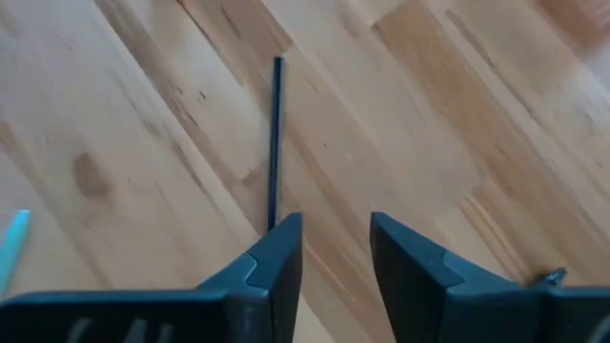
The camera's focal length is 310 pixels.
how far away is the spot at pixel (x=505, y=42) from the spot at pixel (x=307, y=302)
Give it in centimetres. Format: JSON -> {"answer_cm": 19.8}
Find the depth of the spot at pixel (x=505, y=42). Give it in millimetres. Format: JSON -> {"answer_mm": 189}
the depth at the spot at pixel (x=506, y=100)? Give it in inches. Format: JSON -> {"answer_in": 7.3}
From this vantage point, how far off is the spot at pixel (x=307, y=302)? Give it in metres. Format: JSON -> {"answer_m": 0.177}
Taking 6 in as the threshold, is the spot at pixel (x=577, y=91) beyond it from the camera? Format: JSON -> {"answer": true}
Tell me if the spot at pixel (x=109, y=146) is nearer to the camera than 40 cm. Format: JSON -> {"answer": true}
